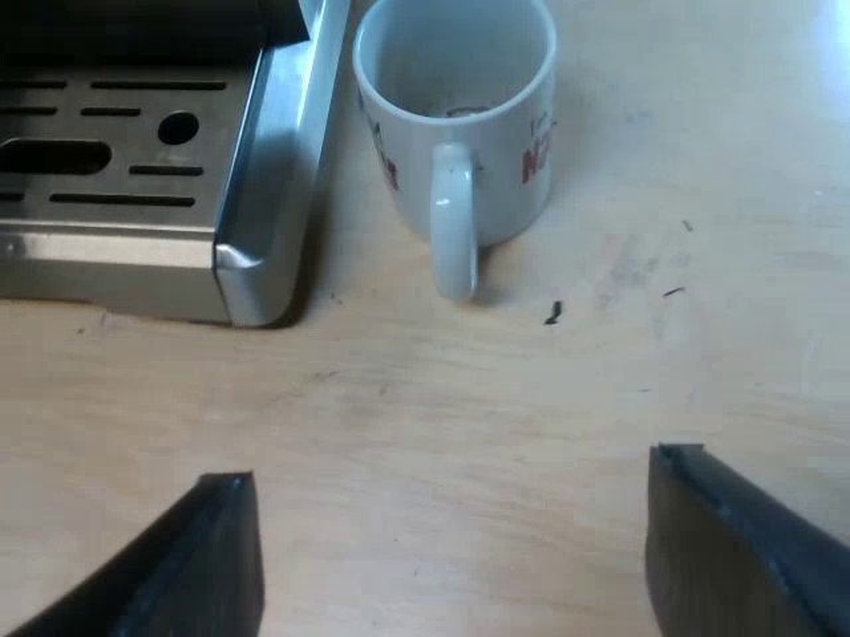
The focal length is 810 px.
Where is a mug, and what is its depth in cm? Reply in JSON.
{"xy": [452, 126], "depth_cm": 31.1}
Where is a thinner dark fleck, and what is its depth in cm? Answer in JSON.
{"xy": [674, 291], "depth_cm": 37.5}
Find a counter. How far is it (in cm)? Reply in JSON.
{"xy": [399, 398], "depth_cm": 36.3}
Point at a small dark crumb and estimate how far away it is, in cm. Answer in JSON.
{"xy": [554, 313], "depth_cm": 37.5}
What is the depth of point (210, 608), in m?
0.098
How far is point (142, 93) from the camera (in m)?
0.379
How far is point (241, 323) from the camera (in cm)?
37.0
